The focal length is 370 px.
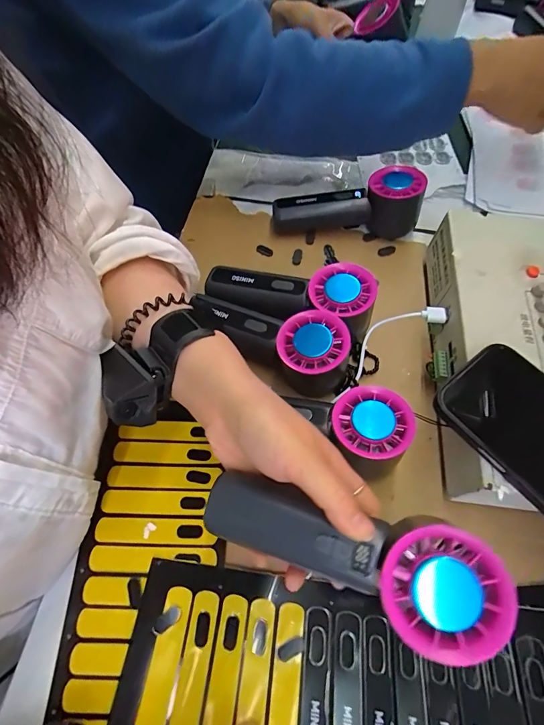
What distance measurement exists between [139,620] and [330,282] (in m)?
0.29

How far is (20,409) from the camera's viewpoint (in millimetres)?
189

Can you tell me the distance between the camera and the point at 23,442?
195mm

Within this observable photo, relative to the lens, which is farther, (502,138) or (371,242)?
(502,138)

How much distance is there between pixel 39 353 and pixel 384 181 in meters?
0.35

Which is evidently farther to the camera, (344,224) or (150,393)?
(344,224)

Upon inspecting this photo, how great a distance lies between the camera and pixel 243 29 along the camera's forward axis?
0.31 metres

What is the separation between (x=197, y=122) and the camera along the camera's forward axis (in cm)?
36.4

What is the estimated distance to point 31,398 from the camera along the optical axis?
19.1cm

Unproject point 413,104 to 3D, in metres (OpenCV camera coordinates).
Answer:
(0.140, -0.255, 0.369)

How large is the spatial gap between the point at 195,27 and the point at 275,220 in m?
0.17

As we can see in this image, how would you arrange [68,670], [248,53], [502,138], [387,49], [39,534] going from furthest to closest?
1. [502,138]
2. [387,49]
3. [248,53]
4. [68,670]
5. [39,534]

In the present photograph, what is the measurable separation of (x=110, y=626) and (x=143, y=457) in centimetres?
11.5

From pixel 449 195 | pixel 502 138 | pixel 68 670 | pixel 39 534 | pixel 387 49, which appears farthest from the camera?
pixel 502 138

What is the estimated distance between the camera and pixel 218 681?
9.13 inches

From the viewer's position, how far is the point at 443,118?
14.93 inches

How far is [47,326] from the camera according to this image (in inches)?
8.07

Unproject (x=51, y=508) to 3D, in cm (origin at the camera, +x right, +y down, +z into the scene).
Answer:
(-12.5, 8.3, 21.1)

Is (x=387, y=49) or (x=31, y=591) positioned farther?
(x=387, y=49)

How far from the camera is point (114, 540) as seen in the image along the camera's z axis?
276 mm

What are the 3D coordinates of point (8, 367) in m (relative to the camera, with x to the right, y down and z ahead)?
(-0.128, 0.002, 0.181)

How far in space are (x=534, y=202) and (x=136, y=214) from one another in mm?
497

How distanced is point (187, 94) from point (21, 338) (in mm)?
291
